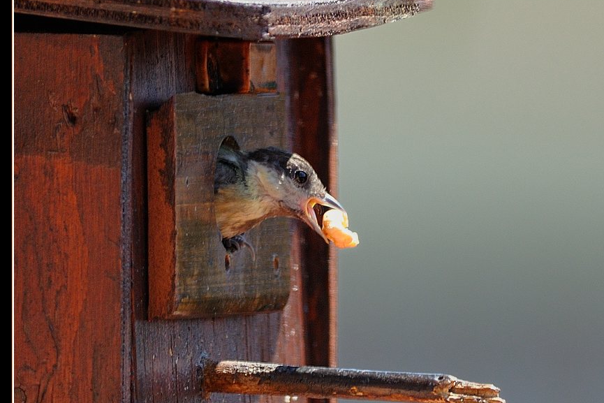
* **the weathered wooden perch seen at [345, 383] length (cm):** 9
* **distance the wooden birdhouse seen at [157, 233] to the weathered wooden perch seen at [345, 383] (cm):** 8
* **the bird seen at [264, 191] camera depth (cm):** 53
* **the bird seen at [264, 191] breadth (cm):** 4
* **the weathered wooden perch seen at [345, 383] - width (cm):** 1
